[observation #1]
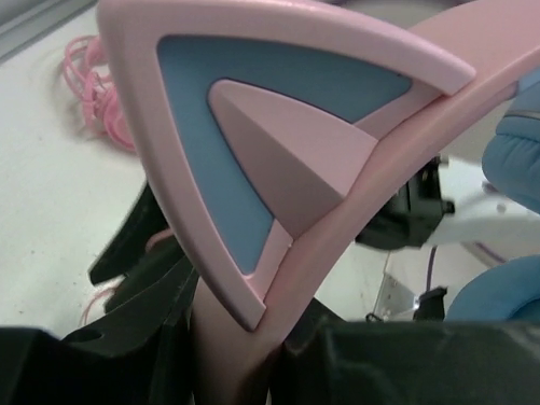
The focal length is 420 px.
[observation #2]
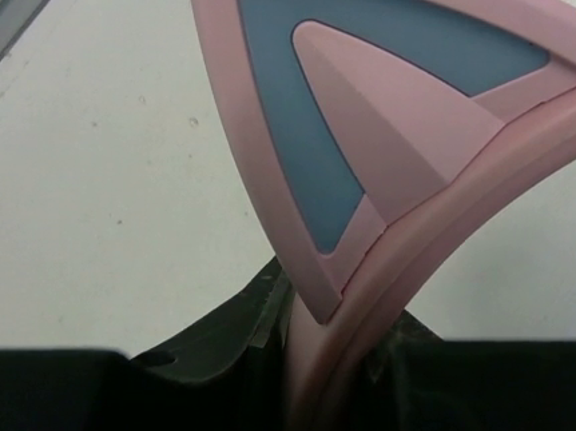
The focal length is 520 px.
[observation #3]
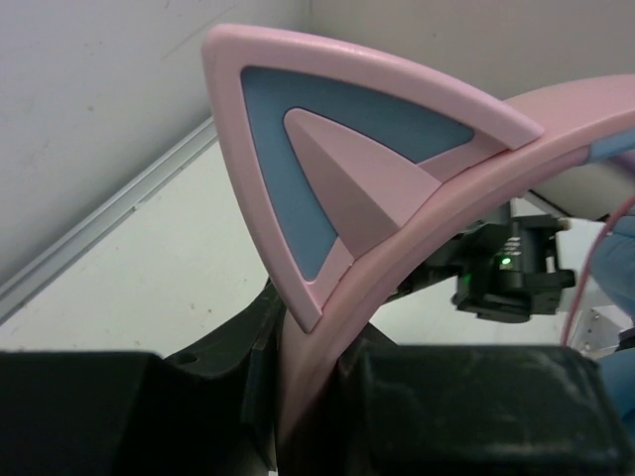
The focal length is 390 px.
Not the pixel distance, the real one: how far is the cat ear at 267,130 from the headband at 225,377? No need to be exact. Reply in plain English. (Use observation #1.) I'd say 5 centimetres.
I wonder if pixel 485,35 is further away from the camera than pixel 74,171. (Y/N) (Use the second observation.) N
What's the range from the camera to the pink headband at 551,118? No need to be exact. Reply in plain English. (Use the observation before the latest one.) Looks like 6 centimetres.
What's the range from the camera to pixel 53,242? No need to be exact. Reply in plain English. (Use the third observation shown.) Maybe 62 centimetres.
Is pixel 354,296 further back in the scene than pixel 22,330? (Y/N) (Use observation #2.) N
